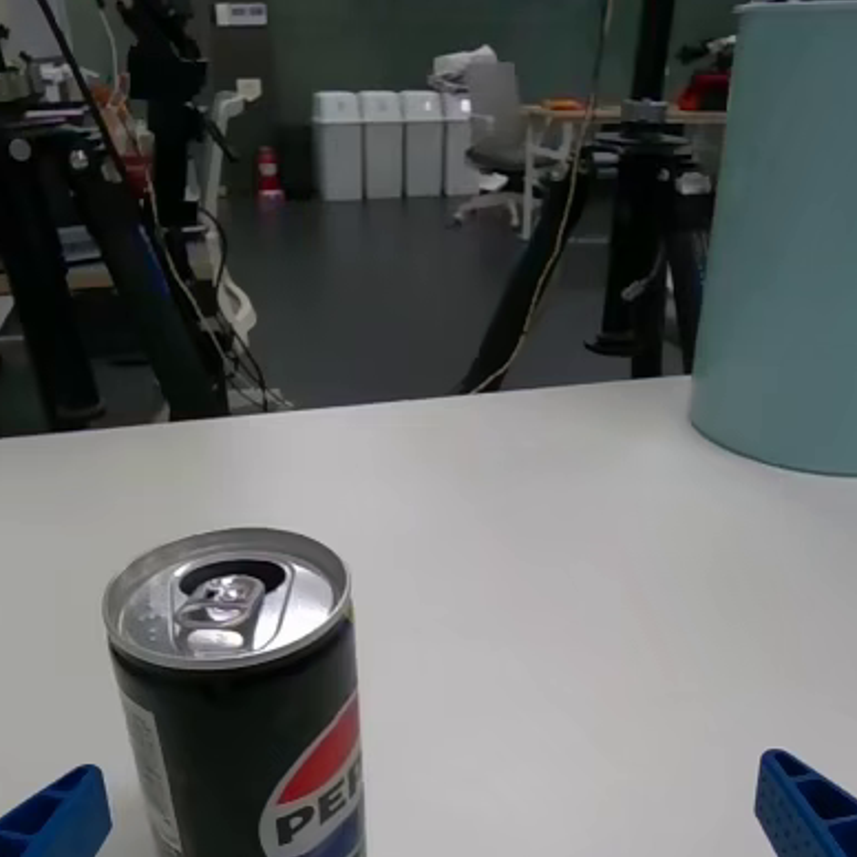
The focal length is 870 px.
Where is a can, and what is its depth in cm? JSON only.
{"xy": [239, 699], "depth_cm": 16.6}
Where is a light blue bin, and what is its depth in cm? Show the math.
Location: (840, 292)
Edge pixels: (832, 3), (832, 473)
Size in the image = 473 − 3 = 470 px
True size ≈ 22.3 cm
Distance from the camera = focal length × true size / size in the image = 870 × 22.3 / 470 = 41.3 cm
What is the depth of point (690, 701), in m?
0.302
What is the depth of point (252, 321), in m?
2.309
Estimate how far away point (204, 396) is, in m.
0.732
